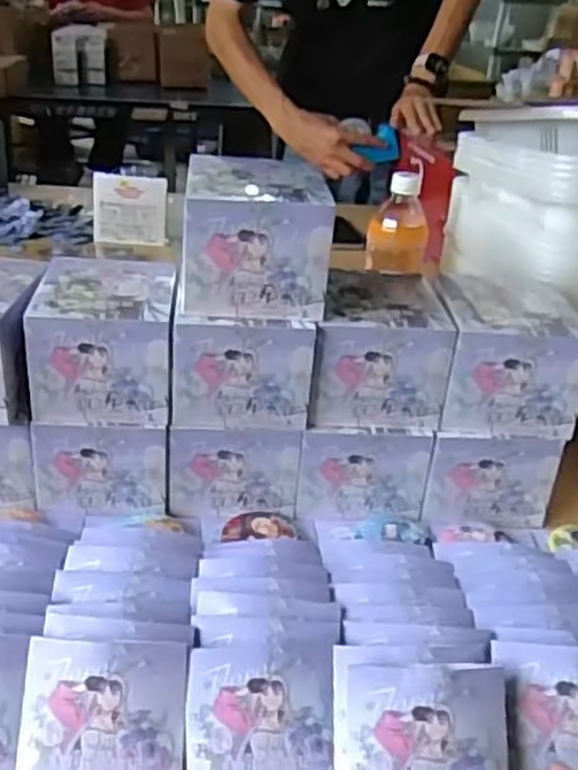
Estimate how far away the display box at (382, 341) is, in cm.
67.7
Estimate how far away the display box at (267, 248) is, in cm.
62.7
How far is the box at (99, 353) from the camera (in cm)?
66.5
